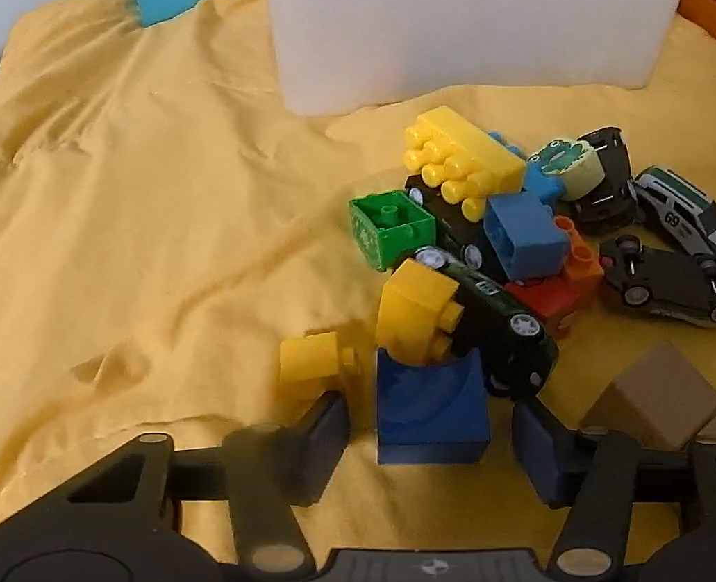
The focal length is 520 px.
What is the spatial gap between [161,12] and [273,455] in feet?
1.371

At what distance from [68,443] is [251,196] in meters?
0.126

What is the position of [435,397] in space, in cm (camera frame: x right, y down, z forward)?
(2.2, 3.1, 14.9)

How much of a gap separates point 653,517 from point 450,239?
119 millimetres

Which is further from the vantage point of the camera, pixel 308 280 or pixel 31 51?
pixel 31 51

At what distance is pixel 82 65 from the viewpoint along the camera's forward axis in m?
0.316

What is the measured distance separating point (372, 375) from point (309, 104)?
0.160 m

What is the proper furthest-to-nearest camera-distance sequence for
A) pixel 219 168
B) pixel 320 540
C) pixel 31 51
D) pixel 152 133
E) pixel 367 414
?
1. pixel 31 51
2. pixel 152 133
3. pixel 219 168
4. pixel 367 414
5. pixel 320 540

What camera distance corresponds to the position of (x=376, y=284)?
0.192 metres

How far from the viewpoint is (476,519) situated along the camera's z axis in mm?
138

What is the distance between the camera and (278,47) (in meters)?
0.240

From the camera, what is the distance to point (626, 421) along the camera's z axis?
13.3 cm

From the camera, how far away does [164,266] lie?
202mm

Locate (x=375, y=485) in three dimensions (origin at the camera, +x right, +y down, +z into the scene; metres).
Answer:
(0.004, 0.057, 0.146)

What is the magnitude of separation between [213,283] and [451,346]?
0.092 m

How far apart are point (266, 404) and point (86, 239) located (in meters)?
0.122

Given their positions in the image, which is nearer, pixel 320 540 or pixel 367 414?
pixel 320 540

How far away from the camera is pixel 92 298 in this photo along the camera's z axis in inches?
7.62

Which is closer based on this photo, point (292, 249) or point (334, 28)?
point (292, 249)

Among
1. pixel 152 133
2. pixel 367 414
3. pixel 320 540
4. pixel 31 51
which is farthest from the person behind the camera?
pixel 31 51

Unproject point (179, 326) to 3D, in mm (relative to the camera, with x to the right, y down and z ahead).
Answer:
(-66, 13, 183)

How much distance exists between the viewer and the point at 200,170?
23.4cm

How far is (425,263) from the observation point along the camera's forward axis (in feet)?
0.549
